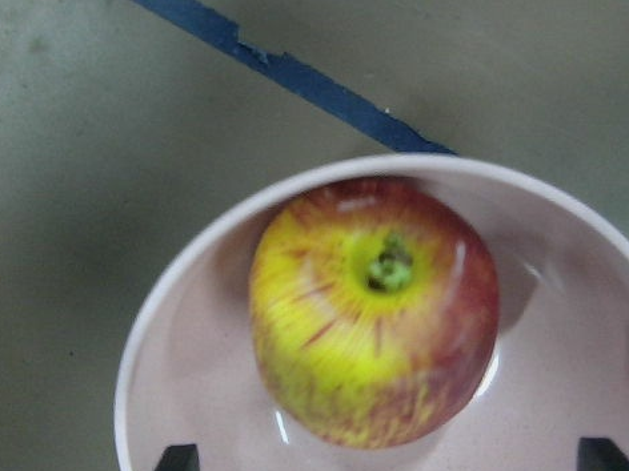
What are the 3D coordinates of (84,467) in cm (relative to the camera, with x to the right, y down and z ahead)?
(-9.0, 9.1, 24.5)

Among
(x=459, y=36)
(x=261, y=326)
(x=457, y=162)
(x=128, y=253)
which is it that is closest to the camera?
(x=457, y=162)

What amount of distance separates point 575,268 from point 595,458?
68 mm

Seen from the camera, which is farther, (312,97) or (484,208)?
(312,97)

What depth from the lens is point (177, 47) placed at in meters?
0.200

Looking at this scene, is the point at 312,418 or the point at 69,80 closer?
the point at 312,418

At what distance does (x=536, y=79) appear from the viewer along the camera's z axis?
0.663 feet

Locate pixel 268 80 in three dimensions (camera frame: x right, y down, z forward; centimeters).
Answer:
(-1.5, -5.1, 20.3)

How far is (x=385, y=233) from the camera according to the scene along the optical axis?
0.163 meters

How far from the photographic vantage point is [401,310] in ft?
0.536

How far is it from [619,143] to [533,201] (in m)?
0.072

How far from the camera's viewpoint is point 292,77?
202 mm

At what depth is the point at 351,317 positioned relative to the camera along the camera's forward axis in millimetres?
164

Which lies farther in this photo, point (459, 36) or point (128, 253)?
point (128, 253)

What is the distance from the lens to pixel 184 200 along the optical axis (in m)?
0.214

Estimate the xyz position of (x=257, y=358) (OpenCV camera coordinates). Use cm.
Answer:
(-1.6, 3.6, 17.9)

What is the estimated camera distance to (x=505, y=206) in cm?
17.6

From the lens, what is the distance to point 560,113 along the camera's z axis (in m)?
0.205

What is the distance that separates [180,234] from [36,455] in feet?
0.356

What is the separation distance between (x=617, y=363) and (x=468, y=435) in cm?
6.6

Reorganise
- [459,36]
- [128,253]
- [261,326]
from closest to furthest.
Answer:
[261,326] < [459,36] < [128,253]

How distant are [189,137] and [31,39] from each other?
5.8 centimetres

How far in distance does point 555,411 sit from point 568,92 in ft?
0.357
